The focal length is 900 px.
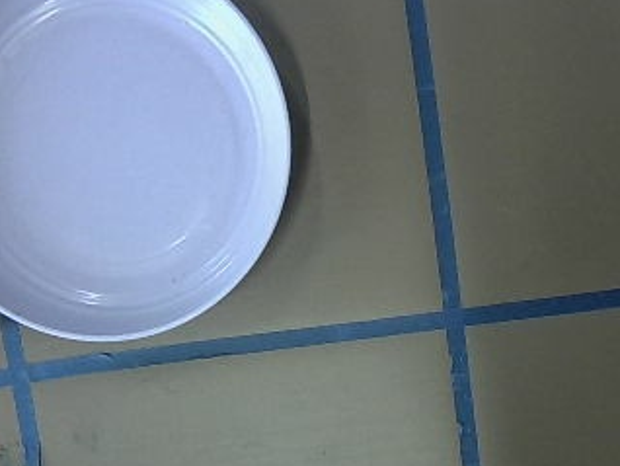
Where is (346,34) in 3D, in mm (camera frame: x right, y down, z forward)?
(19, -103, 483)

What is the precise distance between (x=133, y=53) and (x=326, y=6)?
0.104 metres

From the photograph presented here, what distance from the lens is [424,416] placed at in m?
0.477

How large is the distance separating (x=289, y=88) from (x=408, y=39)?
0.067 m

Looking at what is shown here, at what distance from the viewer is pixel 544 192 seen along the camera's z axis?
46.7 cm

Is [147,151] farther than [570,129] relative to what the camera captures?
Yes

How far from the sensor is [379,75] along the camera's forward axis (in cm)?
48.0

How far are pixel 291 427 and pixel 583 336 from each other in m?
0.165

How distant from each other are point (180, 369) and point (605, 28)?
0.288 metres

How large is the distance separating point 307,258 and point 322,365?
5.8cm

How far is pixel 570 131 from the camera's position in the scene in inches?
18.30

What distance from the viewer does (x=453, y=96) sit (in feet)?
1.555

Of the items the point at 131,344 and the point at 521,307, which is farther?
the point at 131,344

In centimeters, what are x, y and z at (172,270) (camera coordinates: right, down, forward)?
(-7.2, 2.0, 49.1)

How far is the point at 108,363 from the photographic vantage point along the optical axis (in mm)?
503

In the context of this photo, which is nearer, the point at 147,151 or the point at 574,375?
the point at 574,375

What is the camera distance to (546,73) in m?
0.467

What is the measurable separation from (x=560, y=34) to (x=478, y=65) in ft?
0.147

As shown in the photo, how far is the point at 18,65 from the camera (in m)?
0.502

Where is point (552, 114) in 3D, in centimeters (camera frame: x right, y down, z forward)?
(12.6, -6.2, 46.6)

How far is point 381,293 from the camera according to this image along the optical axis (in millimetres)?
480
